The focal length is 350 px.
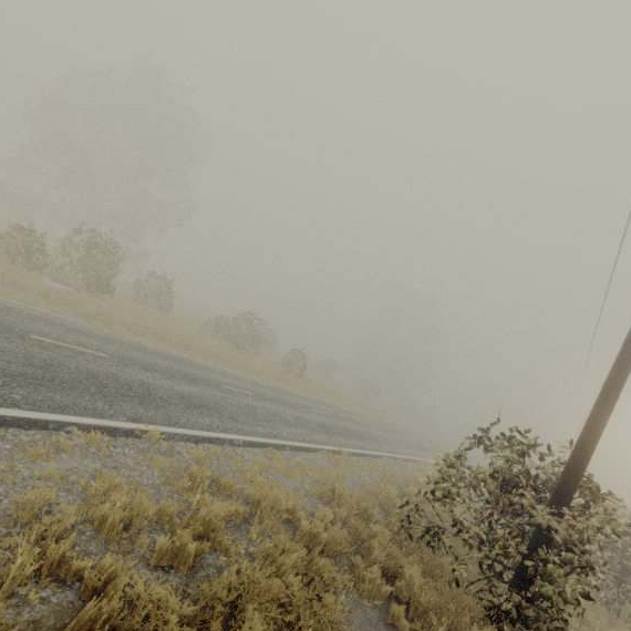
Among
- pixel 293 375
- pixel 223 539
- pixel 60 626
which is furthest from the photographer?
pixel 293 375

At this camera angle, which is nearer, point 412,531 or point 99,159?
point 412,531

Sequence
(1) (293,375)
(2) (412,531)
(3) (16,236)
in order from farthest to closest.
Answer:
(1) (293,375)
(3) (16,236)
(2) (412,531)

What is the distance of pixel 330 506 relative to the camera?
7.81 meters

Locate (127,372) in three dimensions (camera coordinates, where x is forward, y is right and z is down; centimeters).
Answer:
(912, -475, 146)

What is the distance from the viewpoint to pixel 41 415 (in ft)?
18.1

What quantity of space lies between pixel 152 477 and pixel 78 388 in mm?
2636

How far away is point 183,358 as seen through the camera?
14570 millimetres

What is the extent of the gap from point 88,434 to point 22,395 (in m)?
1.22

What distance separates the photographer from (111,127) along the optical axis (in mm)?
31263

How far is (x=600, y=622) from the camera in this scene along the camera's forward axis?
8314 millimetres

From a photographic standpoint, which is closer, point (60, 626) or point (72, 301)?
point (60, 626)

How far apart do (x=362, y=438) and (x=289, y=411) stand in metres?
4.54

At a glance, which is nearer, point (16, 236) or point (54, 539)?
point (54, 539)

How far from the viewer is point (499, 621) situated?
5346mm

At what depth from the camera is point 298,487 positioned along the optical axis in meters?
8.07

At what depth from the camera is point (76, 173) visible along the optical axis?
29.3 meters

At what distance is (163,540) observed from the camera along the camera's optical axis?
401cm

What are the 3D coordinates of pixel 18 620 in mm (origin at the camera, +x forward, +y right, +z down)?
(2864, -2349, 2419)

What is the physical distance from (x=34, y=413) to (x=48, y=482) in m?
1.50
